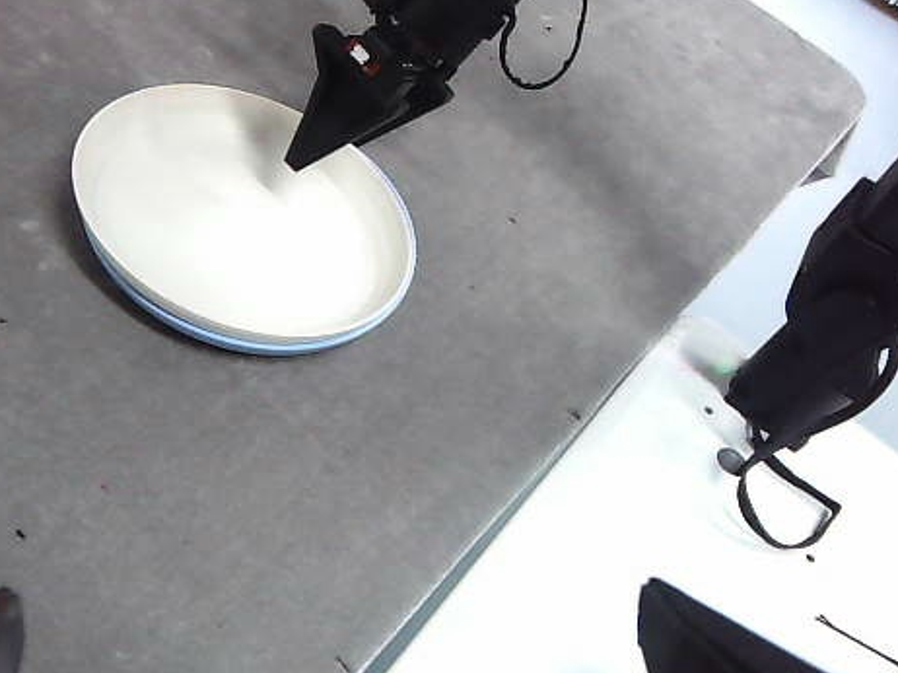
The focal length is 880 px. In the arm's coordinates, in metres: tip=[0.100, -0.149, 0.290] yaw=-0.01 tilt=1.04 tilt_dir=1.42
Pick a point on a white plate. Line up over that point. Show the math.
White plate: pixel (255, 249)
Where the gripper would land: below the image
Error right in the image ≈ 0.012 m
Error up in the image ≈ 0.340 m
Image right, in the arm's axes = (cos(yaw), sin(yaw)) = (cos(-0.01), sin(-0.01)) = (1.000, -0.010)
Image up, in the arm's axes = (-sin(yaw), cos(yaw)) = (0.010, 1.000)
Move = error right * image right + error up * image up = 0.012 * (1.000, -0.010) + 0.340 * (0.010, 1.000) = (0.015, 0.340) m
Target = tip + move = (0.100, -0.149) + (0.015, 0.340) = (0.115, 0.191) m
Distance to move = sqrt(0.015^2 + 0.340^2) = 0.340 m
Lined up before the move (within 0.02 m)? 0.340 >= 0.02, so no
